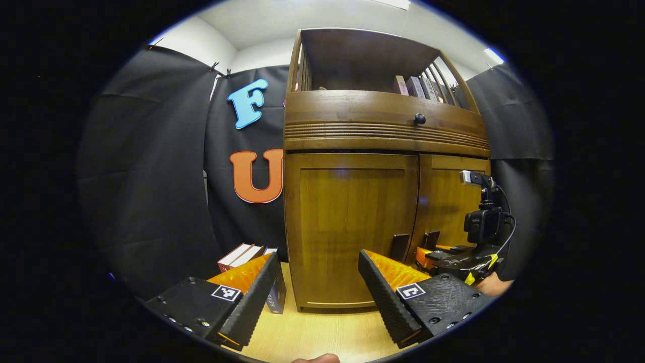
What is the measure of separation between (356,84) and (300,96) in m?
0.55

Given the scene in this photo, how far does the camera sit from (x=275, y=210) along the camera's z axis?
30.14 inches

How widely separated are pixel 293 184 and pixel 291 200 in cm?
3.7

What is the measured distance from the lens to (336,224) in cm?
31.5

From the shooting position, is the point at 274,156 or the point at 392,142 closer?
the point at 392,142

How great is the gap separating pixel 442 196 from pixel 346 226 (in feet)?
0.76

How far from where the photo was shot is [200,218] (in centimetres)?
59.4

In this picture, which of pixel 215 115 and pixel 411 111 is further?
pixel 215 115

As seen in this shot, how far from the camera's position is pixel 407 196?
0.30 m

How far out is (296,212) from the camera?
31.3cm

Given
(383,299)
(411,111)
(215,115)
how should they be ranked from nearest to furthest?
1. (383,299)
2. (411,111)
3. (215,115)

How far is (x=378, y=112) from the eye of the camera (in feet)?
0.93

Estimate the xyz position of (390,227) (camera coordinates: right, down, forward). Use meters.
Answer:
(0.145, 0.106, 0.310)

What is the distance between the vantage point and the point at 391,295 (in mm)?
65

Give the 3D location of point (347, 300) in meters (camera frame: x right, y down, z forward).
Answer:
(0.077, 0.395, 0.354)

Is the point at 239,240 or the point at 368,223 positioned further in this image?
the point at 239,240

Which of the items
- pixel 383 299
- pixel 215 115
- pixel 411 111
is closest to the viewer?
pixel 383 299

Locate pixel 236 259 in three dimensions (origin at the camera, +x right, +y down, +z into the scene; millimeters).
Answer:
(-241, 241, 359)

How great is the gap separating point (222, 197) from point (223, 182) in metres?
0.09

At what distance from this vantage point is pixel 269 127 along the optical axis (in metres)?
0.73

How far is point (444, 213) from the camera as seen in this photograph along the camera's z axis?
11.54 inches

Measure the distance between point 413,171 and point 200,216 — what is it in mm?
853

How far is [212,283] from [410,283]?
130mm
